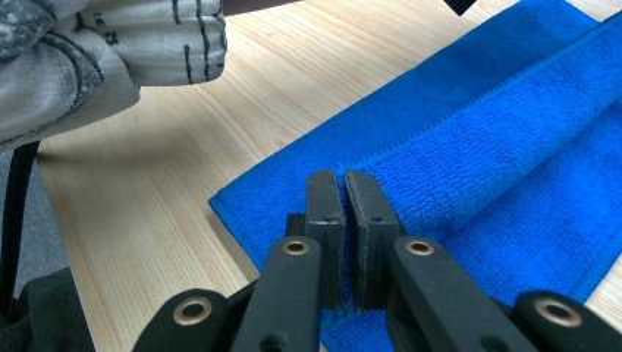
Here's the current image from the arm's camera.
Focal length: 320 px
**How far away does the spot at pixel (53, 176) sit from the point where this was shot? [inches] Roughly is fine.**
~8 inches

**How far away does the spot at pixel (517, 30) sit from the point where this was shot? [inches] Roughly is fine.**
~10 inches

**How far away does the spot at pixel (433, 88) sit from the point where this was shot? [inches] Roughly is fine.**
~8 inches

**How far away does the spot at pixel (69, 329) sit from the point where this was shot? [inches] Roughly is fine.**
~8 inches

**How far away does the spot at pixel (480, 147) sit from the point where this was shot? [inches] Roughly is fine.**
~5 inches

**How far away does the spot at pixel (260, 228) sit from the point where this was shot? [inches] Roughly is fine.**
~6 inches

